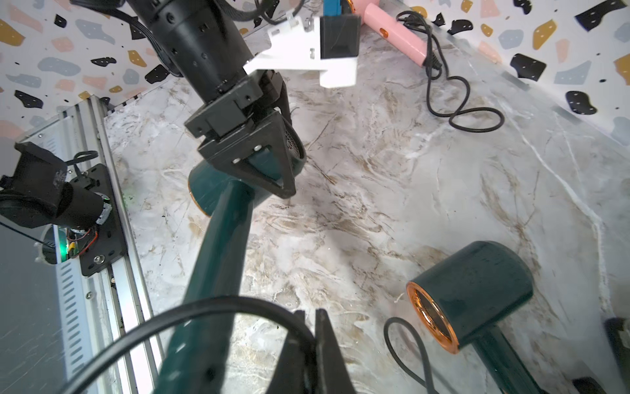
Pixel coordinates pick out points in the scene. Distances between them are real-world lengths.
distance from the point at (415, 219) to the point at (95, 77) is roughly 74 cm
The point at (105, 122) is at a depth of 49 cm.
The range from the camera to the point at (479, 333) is 22 cm.
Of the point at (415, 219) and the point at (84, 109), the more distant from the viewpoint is the point at (84, 109).
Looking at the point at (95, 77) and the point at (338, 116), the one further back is the point at (95, 77).
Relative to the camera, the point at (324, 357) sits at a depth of 7 cm.
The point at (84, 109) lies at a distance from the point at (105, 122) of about 8 cm.
